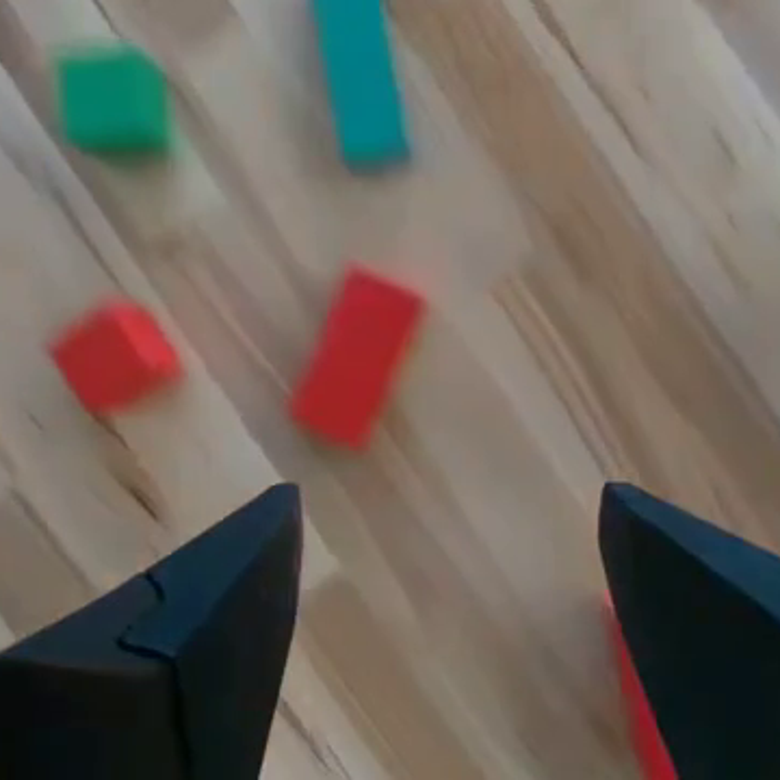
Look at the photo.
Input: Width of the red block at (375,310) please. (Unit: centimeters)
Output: 3.0 cm
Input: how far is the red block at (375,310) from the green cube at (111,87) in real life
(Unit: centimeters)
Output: 12.0 cm
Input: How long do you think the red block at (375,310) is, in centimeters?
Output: 6.2 cm
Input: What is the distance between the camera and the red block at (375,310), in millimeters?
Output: 254 mm
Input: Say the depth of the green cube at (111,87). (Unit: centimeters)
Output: 24.2 cm
